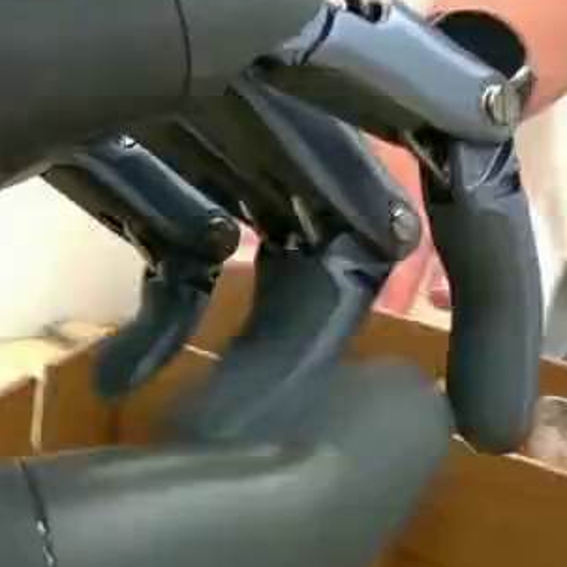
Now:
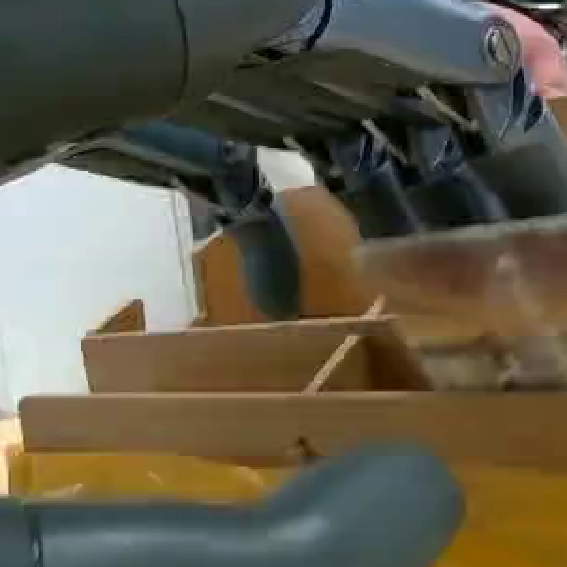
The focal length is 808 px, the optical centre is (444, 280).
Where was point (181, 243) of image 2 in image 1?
hidden
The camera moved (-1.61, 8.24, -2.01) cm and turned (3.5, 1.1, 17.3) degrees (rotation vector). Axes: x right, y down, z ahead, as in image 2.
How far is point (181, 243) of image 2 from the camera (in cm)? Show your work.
Match in image 1: hidden, so can't triangulate
Depth by eye ≈ 69.0 cm
